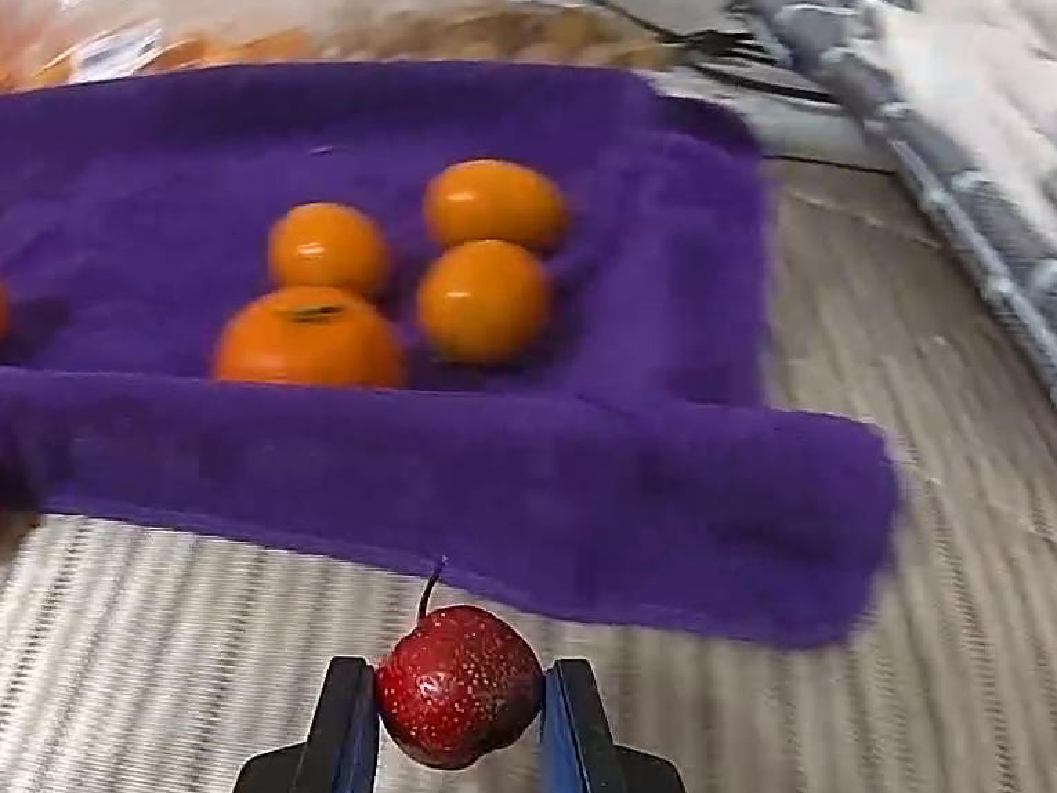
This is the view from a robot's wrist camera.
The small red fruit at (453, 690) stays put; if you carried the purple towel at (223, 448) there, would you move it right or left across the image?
Right
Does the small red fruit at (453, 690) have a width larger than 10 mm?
Yes
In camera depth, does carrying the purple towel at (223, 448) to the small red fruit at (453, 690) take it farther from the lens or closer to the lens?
Closer
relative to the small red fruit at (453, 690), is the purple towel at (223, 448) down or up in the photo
Up
